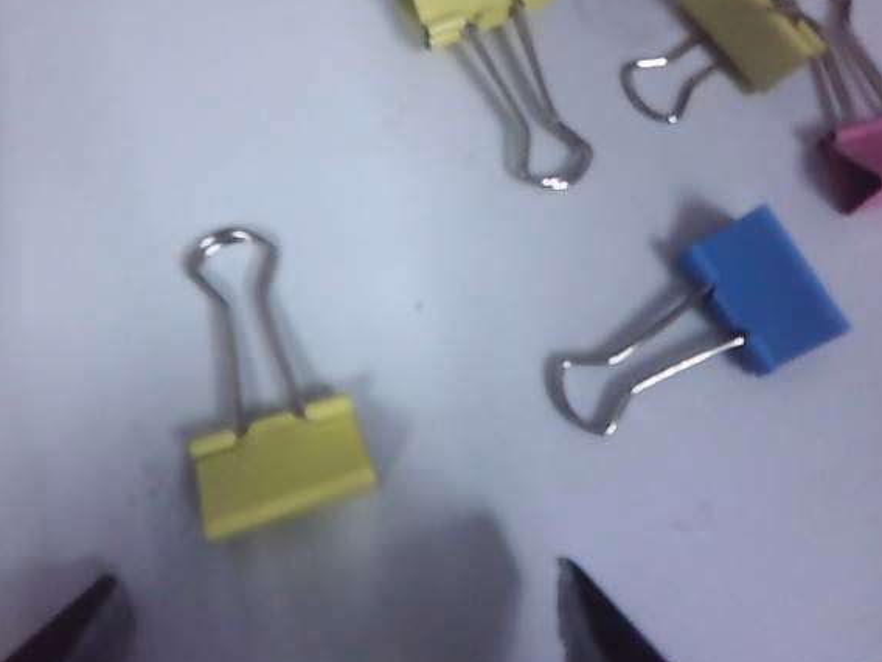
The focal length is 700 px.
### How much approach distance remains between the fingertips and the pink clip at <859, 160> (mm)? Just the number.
57

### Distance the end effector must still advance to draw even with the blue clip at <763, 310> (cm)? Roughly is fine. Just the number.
4

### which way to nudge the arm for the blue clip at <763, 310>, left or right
right

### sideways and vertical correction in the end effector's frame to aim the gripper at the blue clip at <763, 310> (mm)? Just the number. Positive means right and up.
(67, 23)

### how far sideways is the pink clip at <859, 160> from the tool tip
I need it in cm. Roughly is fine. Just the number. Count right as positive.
9

